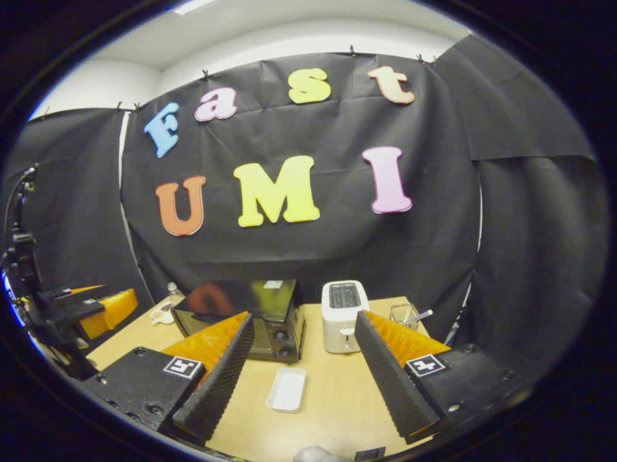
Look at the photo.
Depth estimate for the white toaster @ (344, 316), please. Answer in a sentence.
That's 45.3 cm.
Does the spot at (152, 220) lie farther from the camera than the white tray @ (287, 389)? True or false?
true
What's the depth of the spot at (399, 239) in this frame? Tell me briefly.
Maybe 79.4 cm.
